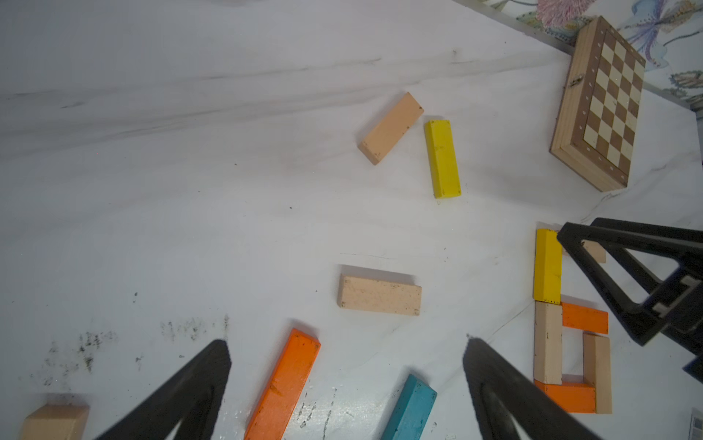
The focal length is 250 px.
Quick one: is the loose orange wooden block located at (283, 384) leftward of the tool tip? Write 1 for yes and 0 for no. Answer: 1
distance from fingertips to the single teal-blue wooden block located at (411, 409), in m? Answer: approximately 0.209 m
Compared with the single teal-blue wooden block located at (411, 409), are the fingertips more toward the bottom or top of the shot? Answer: top
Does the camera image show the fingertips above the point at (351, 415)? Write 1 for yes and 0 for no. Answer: 1
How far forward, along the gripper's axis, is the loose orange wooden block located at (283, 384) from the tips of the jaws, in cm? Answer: approximately 6.8 cm
